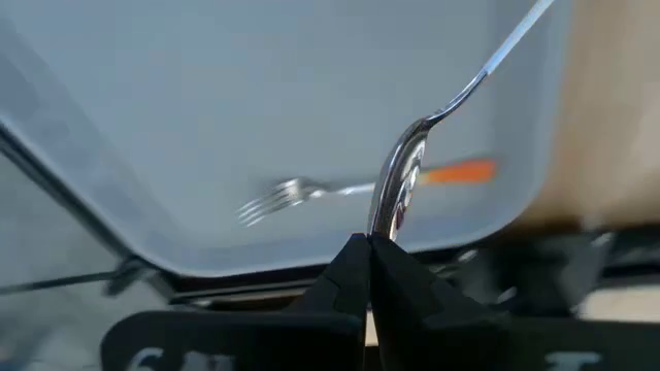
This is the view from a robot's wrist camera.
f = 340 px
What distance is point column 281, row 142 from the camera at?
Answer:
about 0.255 m
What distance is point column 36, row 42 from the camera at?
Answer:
about 0.214 m
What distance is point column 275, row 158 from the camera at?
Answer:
about 0.264 m
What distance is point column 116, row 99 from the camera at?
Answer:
about 0.237 m
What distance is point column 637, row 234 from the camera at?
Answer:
about 0.290 m
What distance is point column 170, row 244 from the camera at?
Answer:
about 0.328 m
